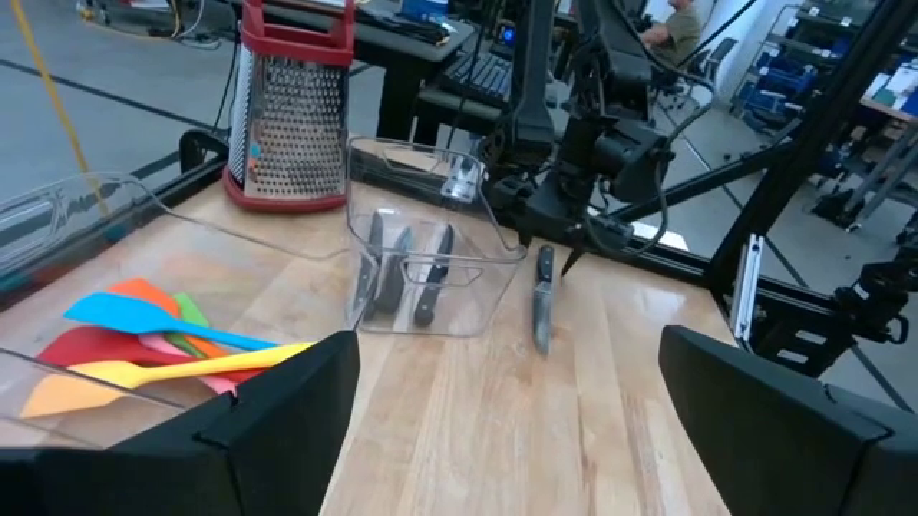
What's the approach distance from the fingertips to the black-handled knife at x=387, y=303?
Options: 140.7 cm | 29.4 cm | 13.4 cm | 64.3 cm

29.4 cm

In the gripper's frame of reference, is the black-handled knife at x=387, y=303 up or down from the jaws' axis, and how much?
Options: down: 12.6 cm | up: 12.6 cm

down: 12.6 cm

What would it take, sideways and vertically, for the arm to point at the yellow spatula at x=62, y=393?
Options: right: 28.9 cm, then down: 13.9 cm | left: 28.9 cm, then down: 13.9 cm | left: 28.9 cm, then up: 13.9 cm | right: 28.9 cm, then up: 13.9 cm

left: 28.9 cm, then down: 13.9 cm

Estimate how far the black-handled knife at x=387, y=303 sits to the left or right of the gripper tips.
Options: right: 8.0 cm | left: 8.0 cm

left: 8.0 cm

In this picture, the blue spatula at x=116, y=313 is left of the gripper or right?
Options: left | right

left

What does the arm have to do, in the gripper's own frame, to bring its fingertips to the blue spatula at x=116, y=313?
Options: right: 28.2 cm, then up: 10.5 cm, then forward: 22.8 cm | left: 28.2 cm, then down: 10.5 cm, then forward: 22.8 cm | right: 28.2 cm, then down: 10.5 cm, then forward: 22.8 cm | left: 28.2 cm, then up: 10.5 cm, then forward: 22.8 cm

left: 28.2 cm, then down: 10.5 cm, then forward: 22.8 cm

